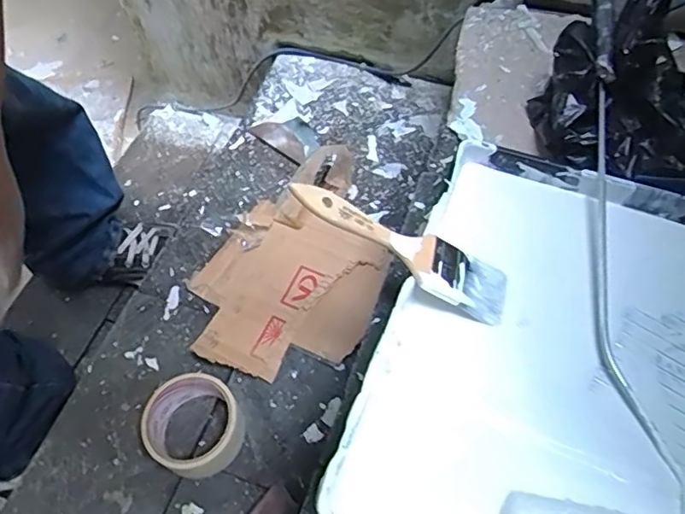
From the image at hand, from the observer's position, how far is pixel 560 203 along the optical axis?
0.497m

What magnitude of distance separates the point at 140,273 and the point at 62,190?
6.62 inches

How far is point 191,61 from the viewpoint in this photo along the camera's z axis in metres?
0.937

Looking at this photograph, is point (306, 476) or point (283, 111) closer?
point (306, 476)

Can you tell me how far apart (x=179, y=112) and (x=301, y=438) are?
70.2cm

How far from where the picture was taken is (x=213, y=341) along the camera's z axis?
58.8cm

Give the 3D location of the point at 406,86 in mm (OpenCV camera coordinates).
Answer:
(93, -248, 803)

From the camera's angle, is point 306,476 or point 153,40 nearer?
point 306,476

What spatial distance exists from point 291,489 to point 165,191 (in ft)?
1.906

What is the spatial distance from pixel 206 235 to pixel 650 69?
1.651 feet

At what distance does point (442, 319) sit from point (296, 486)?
0.756ft

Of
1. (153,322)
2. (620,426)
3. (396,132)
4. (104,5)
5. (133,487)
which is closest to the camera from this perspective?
(620,426)

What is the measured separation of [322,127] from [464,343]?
443mm

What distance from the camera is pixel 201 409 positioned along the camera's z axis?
57.2 cm

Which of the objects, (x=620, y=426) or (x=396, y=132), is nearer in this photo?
(x=620, y=426)

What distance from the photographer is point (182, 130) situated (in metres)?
1.008

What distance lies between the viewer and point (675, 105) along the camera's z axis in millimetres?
478

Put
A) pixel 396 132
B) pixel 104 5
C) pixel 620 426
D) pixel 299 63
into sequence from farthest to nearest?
1. pixel 104 5
2. pixel 299 63
3. pixel 396 132
4. pixel 620 426

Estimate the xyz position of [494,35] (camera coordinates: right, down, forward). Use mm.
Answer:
(178, -259, 645)

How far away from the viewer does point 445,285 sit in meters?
0.418

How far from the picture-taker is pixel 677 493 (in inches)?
14.60

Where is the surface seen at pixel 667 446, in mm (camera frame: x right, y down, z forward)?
(226, 132, 383)

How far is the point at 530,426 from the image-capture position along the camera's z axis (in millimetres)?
407
